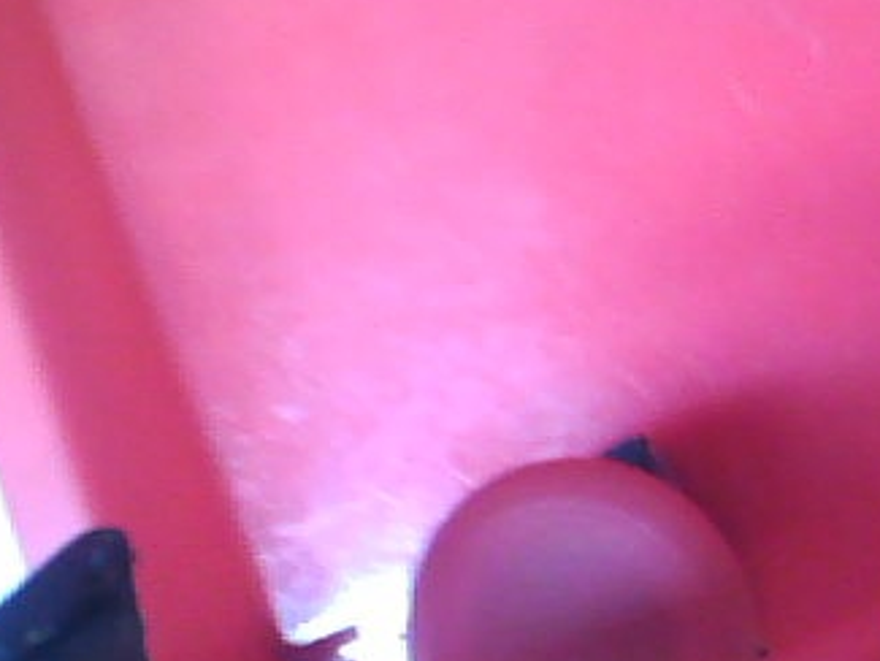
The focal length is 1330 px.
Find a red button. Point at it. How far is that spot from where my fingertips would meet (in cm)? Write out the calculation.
Where the fingertips would meet: pixel (551, 618), depth ≈ 11.7 cm
Red button: pixel (583, 640), depth ≈ 13.9 cm
Forward = object depth − fingertip depth = 13.9 − 11.7 = 2.2 cm
Right of the fingertips ≈ 0.4 cm
Down from the fingertips ≈ 0.8 cm
Total distance = √(forward² + right² + down²) = √(2.2² + 0.4² + 0.8²) = 2.4 cm
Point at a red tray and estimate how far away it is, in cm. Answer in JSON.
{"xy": [797, 41], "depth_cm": 22.1}
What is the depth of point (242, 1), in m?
0.235
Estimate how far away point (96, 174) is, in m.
0.229
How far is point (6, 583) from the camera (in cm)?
23.0
